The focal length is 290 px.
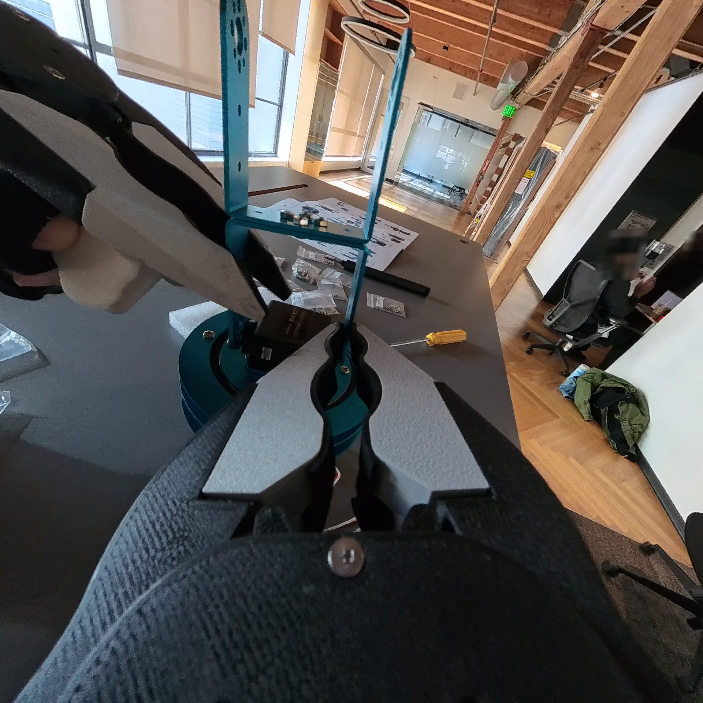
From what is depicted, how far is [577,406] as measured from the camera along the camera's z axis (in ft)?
8.531

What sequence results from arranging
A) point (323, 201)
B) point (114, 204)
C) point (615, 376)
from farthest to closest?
1. point (615, 376)
2. point (323, 201)
3. point (114, 204)

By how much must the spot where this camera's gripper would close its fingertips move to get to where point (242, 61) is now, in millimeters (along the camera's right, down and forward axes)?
(-34, -80, -58)

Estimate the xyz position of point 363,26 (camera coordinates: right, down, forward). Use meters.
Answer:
(0.115, -3.254, 2.951)

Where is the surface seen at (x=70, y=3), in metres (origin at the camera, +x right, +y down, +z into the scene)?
(-2.404, -2.985, 2.527)

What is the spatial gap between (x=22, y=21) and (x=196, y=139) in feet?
17.909

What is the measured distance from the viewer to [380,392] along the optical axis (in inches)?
3.61

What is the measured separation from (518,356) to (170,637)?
3.520 metres

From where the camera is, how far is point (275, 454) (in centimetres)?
7.2

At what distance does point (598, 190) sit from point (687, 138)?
1046 mm

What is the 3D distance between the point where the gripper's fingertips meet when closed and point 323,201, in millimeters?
784

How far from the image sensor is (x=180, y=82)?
11.333 ft

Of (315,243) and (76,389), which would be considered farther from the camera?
(315,243)

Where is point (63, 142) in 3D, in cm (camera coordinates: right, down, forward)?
(-9.2, -6.7, 9.5)

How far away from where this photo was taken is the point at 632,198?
395.9 centimetres

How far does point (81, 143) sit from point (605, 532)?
8.059ft

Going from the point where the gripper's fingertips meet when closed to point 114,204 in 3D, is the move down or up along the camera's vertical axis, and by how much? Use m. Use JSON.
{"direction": "up", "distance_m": 0.034}

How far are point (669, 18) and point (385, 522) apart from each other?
319.0 centimetres

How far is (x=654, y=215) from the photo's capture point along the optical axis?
13.052 ft

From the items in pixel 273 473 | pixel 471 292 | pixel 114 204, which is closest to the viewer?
pixel 273 473

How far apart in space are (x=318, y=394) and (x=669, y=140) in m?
5.794

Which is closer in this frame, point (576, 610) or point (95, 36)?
point (576, 610)

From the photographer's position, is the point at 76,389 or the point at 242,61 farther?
the point at 76,389

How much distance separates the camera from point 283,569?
49 mm

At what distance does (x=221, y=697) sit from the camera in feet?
0.122

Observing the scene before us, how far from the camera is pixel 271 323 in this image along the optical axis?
156 mm

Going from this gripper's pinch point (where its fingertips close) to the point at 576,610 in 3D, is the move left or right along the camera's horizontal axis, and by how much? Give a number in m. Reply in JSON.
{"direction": "right", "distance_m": 0.038}
